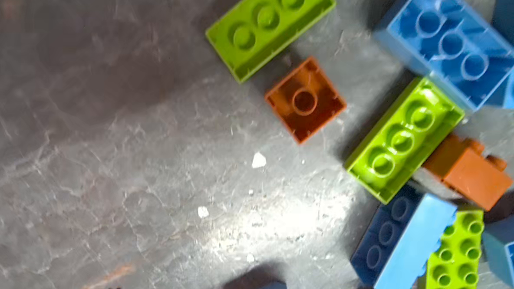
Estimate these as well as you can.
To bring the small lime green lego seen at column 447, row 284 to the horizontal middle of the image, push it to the left.
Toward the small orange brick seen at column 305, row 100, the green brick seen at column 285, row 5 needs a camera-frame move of 12 mm right, 46 mm down and 4 mm forward.
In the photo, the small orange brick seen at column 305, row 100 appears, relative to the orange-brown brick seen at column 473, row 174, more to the left.
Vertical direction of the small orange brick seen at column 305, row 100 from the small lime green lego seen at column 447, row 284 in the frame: up
